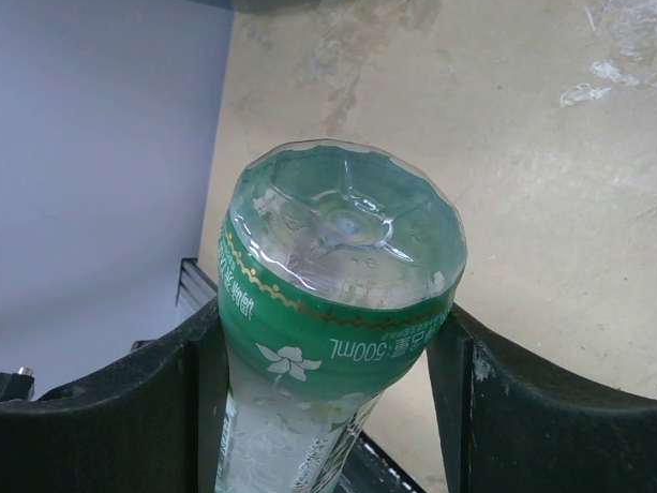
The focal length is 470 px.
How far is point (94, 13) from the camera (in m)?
0.600
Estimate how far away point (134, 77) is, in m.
0.658
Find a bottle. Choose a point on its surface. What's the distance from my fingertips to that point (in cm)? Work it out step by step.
Where the fingertips would meet: pixel (331, 301), depth ≈ 15.0 cm
Bottle: pixel (342, 248), depth ≈ 10.4 cm
Ahead = object depth - fingertip depth = 10.4 - 15.0 = -4.6 cm
Right of the fingertips ≈ 0.3 cm
Down from the fingertips ≈ -1.7 cm
Straight-line distance = √(ahead² + right² + down²) = √((-4.6)² + 0.3² + (-1.7)²) = 4.9 cm
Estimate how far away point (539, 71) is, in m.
0.343
